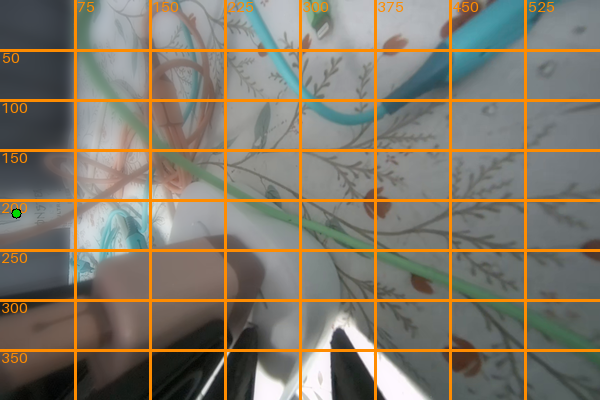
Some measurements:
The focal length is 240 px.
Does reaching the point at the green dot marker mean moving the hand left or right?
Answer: left
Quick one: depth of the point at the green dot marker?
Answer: 31.3cm
